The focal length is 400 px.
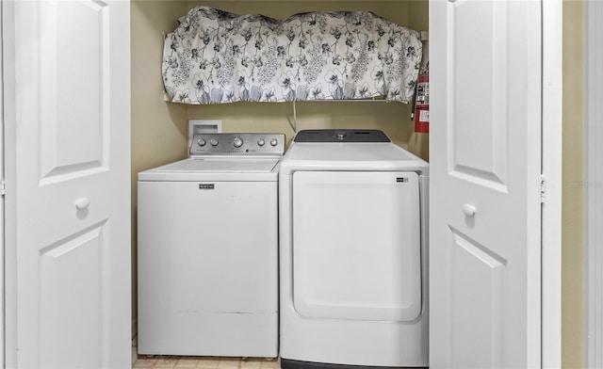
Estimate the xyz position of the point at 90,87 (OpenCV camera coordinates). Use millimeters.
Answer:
(-624, -289, 1192)

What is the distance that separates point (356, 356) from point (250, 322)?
1.70ft

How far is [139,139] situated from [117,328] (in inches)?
40.2

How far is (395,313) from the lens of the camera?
1.76m

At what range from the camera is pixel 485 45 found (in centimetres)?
104

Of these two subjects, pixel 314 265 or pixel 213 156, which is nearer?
pixel 314 265

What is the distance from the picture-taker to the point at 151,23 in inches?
88.4

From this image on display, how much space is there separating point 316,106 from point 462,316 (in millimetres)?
1857

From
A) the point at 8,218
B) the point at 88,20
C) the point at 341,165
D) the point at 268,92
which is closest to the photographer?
the point at 8,218

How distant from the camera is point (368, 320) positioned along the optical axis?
1787mm

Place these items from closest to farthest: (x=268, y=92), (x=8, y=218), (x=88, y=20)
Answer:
(x=8, y=218), (x=88, y=20), (x=268, y=92)

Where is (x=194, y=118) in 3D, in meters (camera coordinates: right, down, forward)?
(-0.75, -0.47, 2.84)

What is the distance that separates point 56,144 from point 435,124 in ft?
3.79

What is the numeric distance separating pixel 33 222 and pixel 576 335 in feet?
4.09

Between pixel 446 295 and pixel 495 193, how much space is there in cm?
49

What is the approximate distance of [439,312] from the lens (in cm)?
141

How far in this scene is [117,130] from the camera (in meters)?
1.34

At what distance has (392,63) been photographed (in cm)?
248

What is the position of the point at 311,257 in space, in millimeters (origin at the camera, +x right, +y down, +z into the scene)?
(44, 324, 1785)

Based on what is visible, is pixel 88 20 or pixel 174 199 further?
pixel 174 199

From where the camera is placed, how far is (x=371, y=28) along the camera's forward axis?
2.50m

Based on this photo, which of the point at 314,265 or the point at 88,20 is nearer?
the point at 88,20

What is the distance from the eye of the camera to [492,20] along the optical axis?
3.30 feet
